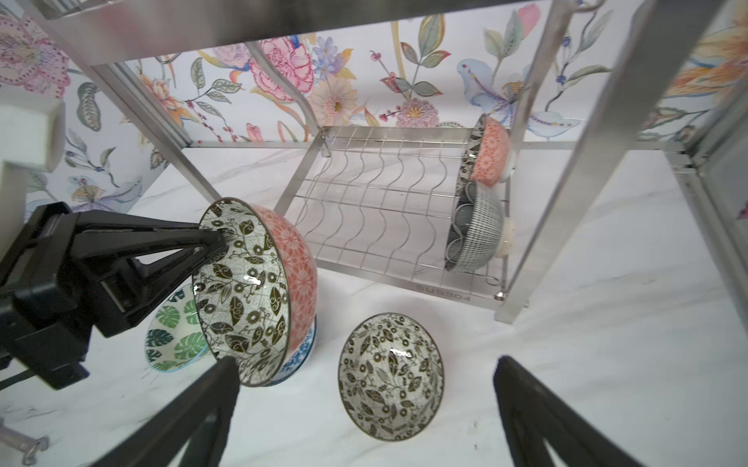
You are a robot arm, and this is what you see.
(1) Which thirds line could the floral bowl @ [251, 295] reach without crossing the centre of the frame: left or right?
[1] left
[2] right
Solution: 1
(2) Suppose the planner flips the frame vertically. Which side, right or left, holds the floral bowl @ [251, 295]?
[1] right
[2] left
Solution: 2
